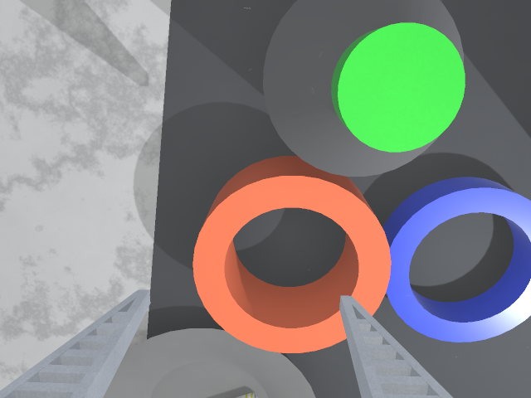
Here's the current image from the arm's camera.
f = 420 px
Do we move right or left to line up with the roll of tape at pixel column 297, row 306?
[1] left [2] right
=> 2
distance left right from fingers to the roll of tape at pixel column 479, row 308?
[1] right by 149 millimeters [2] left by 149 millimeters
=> 1
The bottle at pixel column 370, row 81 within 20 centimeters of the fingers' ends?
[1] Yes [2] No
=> 1
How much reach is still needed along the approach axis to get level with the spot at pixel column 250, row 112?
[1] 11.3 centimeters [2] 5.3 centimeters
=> 1
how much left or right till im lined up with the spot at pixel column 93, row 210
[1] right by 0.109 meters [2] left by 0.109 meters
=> 2
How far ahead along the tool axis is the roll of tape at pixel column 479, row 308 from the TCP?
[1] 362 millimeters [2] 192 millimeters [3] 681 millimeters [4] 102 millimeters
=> 4
